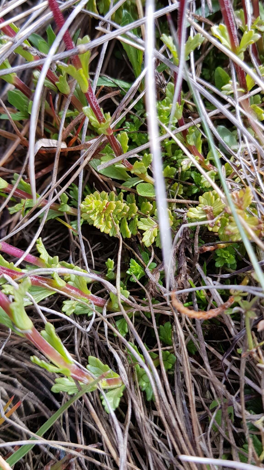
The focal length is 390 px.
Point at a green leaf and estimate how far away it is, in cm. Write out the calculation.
Pixel: (48, 425)
Endpoints: (9, 463), (92, 382)
Apparent span = sqrt((92 - 9)^2 + (463 - 382)^2) = 116 px
True span ≈ 3.5 cm
Distance = focal length * true span / apparent span = 390 * 3.5 / 116 = 11.8 cm
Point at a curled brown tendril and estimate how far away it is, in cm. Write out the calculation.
Pixel: (200, 312)
Endpoints: (173, 306), (229, 306)
Apparent span = 229 - 173 = 56 px
True span ≈ 1.6 cm
Distance = focal length * true span / apparent span = 390 * 1.6 / 56 = 11.1 cm
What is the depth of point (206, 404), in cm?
12.5
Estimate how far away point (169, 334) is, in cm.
13.3
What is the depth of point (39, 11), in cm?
13.3
